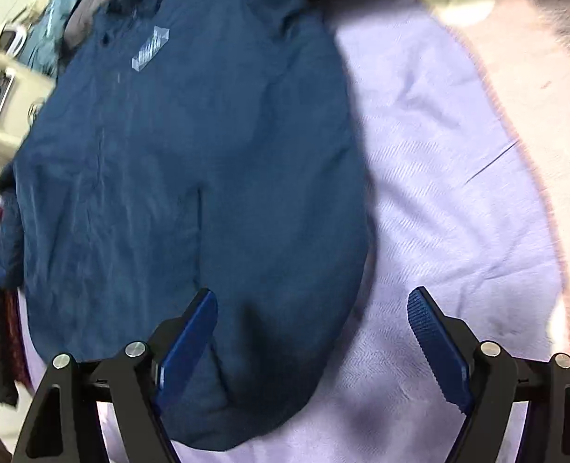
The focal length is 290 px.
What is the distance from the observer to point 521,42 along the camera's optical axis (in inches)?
4.54

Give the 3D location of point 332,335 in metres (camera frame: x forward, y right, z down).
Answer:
(0.156, 0.026, 0.060)

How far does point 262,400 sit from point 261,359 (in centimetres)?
3.3

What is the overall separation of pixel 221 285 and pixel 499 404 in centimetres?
16.4

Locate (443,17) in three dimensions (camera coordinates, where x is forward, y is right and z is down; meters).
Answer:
(0.144, 0.114, -0.157)

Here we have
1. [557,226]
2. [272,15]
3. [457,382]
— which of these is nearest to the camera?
[457,382]

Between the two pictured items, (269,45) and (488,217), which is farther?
(269,45)

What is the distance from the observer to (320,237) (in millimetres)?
159

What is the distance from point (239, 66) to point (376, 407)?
0.857 ft

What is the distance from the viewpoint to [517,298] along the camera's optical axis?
0.116 m

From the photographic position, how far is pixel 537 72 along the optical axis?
11.2cm

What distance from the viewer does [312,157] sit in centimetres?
16.6

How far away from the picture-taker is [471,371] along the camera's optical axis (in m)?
0.063

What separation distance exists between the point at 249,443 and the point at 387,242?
191 mm

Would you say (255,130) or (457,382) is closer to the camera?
(457,382)

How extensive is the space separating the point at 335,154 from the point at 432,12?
0.471 ft

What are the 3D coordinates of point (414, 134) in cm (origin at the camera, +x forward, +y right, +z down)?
(15.2, 7.7, -5.8)

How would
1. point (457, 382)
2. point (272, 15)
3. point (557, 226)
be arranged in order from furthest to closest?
point (272, 15) → point (557, 226) → point (457, 382)

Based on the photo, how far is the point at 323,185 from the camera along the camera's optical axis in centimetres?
16.2

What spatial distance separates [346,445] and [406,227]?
0.500 ft

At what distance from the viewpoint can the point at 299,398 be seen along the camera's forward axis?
0.166m

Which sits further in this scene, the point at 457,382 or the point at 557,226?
the point at 557,226

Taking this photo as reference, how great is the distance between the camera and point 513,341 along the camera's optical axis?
11.4 cm
